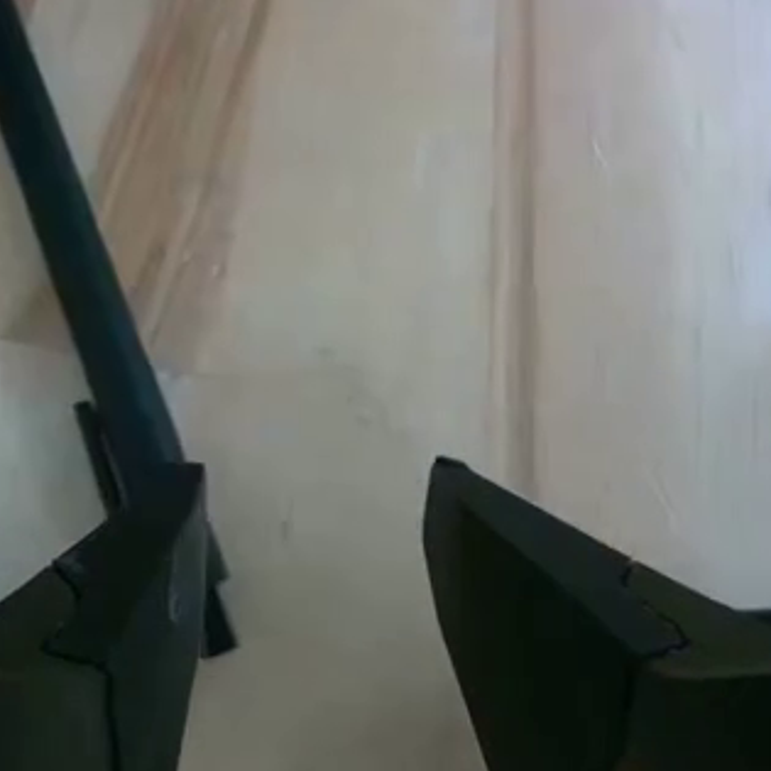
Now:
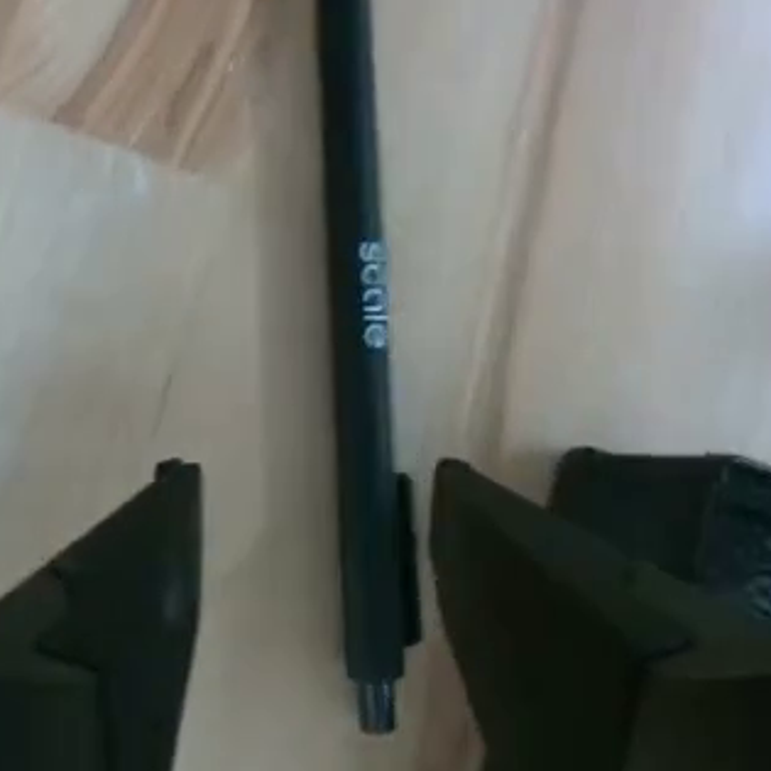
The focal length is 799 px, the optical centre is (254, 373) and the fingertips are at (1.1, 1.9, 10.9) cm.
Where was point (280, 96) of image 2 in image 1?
[243, 270]
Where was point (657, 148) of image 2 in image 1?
[646, 268]
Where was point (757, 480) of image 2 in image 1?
out of view
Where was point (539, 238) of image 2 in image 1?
[540, 390]
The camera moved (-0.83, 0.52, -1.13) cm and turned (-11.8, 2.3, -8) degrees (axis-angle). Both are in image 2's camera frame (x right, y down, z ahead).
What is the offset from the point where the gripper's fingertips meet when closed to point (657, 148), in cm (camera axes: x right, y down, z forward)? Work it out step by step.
Same point in image 1: (646, 268)
Lens distortion: small, but the point shifts too little to triangulate reliably
Depth ≈ 16.4 cm
Right of the camera = (x − centre x) × depth / focal length = (657 − 254) × 16.4 / 799 = 8.3 cm
Down from the camera = (y − centre y) × depth / focal length = (148 − 373) × 16.4 / 799 = -4.6 cm
Offset = (right, down, depth) − fingertips = (8.3, -4.6, 16.4) − (1.1, 1.9, 10.9) = (7.2, -6.5, 5.5) cm
Between the fingers? no
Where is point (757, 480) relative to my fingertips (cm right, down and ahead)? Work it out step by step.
Same point in image 1: out of view, so can't triangulate
Depth ≈ 12.3 cm
Right of the camera = (x − centre x) × depth / focal length = (757 − 254) × 12.3 / 799 = 7.7 cm
Down from the camera = (y − centre y) × depth / focal length = (480 − 373) × 12.3 / 799 = 1.6 cm
Offset = (right, down, depth) − fingertips = (7.7, 1.6, 12.3) − (1.1, 1.9, 10.9) = (6.6, -0.3, 1.4) cm
Between the fingers? no
